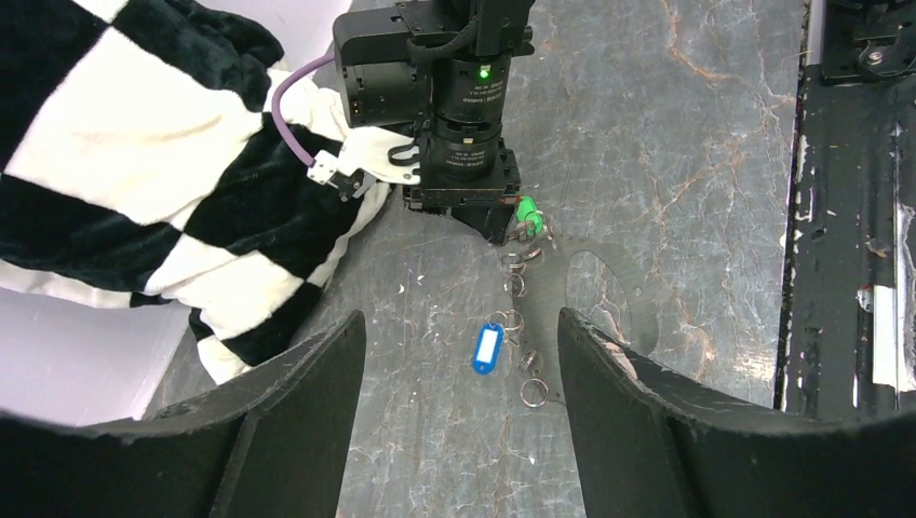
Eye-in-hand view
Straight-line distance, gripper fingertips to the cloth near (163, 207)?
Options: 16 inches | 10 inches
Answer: 16 inches
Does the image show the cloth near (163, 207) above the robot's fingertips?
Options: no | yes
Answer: yes
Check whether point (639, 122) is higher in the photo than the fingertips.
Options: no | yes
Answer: yes
